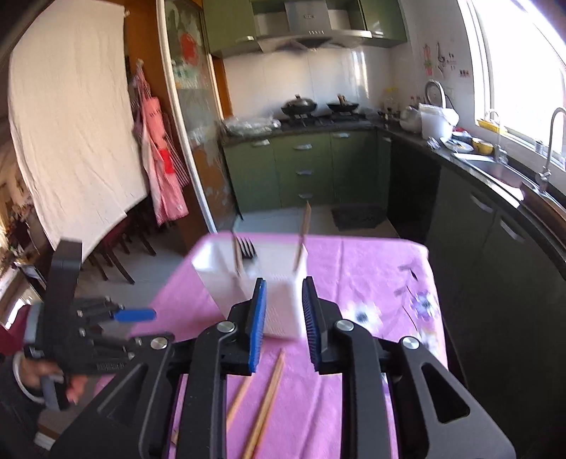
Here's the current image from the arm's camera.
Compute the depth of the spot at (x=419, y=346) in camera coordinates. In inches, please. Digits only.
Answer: 2.4
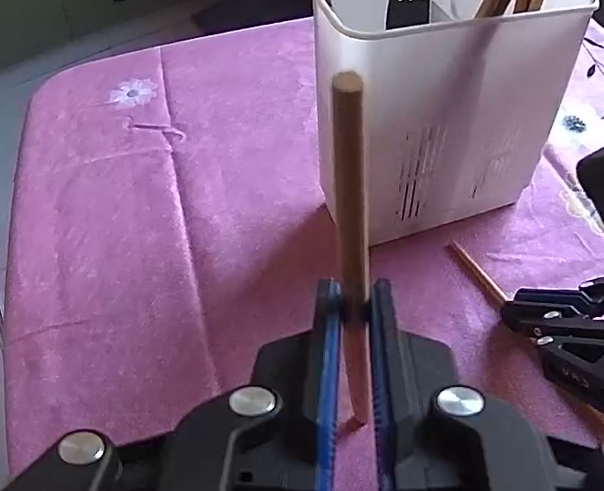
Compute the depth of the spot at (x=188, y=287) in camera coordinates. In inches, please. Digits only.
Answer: 12.8
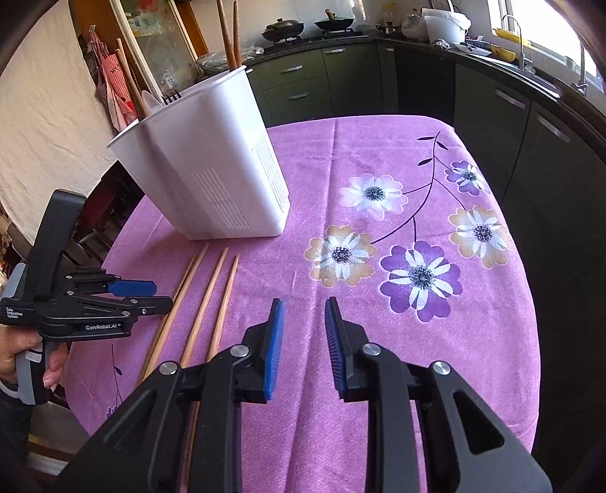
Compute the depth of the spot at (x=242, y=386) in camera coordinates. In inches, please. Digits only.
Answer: 2.6
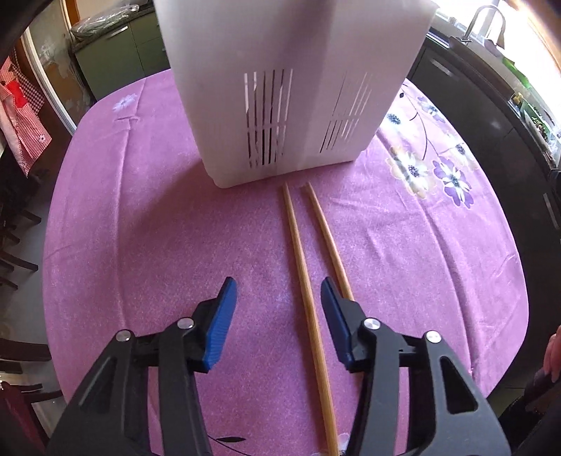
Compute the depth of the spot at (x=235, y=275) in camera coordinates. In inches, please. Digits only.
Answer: 5.5
